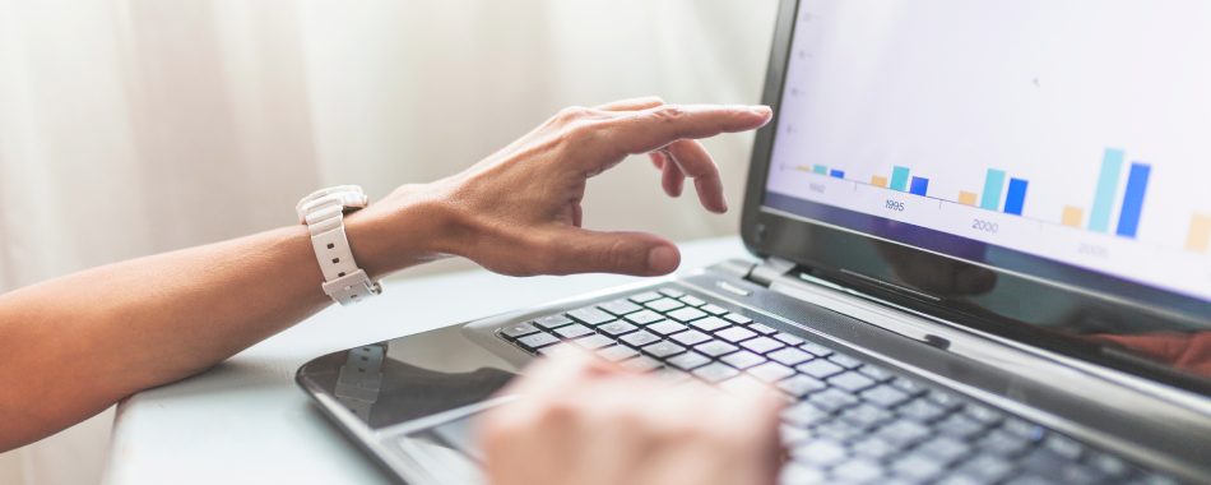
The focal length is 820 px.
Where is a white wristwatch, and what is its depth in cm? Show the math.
Position in the image: (337, 241)
Endpoints: (324, 189), (351, 303)
Size in the image = √((351 - 324)² + (303 - 189)²) = 117 px
True size ≈ 5.3 cm
Depth = focal length · true size / size in the image = 820 · 5.3 / 117 = 37.1 cm
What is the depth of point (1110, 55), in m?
0.307
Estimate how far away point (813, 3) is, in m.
0.421
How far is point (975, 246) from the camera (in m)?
0.351
